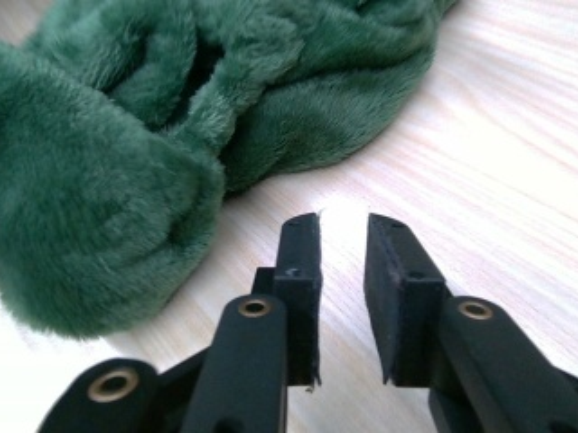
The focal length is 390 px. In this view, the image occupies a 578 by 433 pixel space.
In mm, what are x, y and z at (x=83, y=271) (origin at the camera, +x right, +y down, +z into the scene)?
(-60, 16, 116)

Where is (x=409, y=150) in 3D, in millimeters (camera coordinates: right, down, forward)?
(53, -29, 171)

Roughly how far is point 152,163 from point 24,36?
0.702ft

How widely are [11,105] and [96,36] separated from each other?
3.8cm

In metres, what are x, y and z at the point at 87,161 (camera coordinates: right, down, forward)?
(-0.056, -0.015, 0.111)

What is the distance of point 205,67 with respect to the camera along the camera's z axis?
5.63 inches

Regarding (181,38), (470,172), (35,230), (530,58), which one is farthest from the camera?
(530,58)

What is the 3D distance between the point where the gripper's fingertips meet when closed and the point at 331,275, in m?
0.038

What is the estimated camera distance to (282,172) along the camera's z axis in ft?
0.563

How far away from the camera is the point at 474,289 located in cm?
13.6

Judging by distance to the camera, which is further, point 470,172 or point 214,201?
point 470,172

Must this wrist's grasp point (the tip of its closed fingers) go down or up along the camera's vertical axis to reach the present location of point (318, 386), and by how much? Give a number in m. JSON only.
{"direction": "down", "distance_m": 0.049}

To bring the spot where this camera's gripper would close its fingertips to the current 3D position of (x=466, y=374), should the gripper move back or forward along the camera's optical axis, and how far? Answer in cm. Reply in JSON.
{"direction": "back", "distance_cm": 5.4}

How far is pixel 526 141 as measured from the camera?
0.544ft

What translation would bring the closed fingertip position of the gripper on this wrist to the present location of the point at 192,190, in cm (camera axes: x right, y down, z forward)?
(-4.4, -1.5, 1.6)

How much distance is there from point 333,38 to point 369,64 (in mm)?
21

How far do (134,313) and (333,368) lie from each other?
68 millimetres

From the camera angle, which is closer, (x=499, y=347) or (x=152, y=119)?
(x=499, y=347)

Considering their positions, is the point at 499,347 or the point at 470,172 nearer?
the point at 499,347

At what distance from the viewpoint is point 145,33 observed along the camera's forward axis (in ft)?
0.434

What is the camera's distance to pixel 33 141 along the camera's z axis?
0.109 metres

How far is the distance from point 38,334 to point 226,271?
72 mm

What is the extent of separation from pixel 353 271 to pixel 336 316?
0.059 feet

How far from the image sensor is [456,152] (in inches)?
6.59

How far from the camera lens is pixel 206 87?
0.136 m

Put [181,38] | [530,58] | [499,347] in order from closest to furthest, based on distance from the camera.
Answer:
[499,347] → [181,38] → [530,58]

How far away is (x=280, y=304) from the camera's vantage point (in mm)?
67
